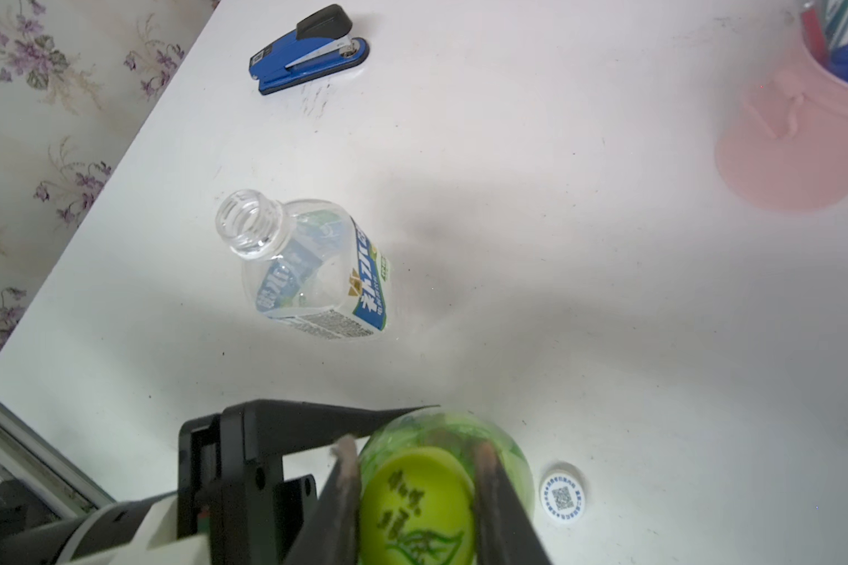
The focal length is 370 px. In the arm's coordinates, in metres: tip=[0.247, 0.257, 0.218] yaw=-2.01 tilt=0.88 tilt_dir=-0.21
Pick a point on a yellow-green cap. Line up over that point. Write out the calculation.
Yellow-green cap: at (417, 518)
Spot straight below the gripper: (417, 467)
Gap right in the picture ≈ 0.003 m
Gap up in the picture ≈ -0.007 m
Picture right, in the arm's axes = (cos(yaw), sin(yaw)) = (cos(-2.01), sin(-2.01)) = (-0.425, -0.905)
Picture up, in the arm's axes = (-sin(yaw), cos(yaw)) = (0.905, -0.425)
Move = gap right · picture right + gap up · picture up = 0.003 · (-0.425, -0.905) + (-0.007) · (0.905, -0.425) = (-0.008, 0.000) m
New position = tip + move = (0.247, 0.257) + (-0.008, 0.000) = (0.239, 0.257) m
Distance to move = √((-0.008)² + 0.000²) = 0.008 m
Lined up before moving (within 0.02 m)? 0.008 < 0.02, so yes
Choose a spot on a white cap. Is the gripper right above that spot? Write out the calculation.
White cap: at (562, 498)
Spot straight below the gripper: (417, 467)
Gap right in the picture ≈ 0.046 m
Gap up in the picture ≈ -0.038 m
Picture right, in the arm's axes = (cos(yaw), sin(yaw)) = (cos(-2.01), sin(-2.01)) = (-0.425, -0.905)
Picture up, in the arm's axes = (-sin(yaw), cos(yaw)) = (0.905, -0.425)
Move = gap right · picture right + gap up · picture up = 0.046 · (-0.425, -0.905) + (-0.038) · (0.905, -0.425) = (-0.054, -0.025) m
New position = tip + move = (0.247, 0.257) + (-0.054, -0.025) = (0.193, 0.232) m
Distance to move = √((-0.054)² + (-0.025)²) = 0.060 m
Lined up (within 0.02 m)? 0.060 ≥ 0.02, so no
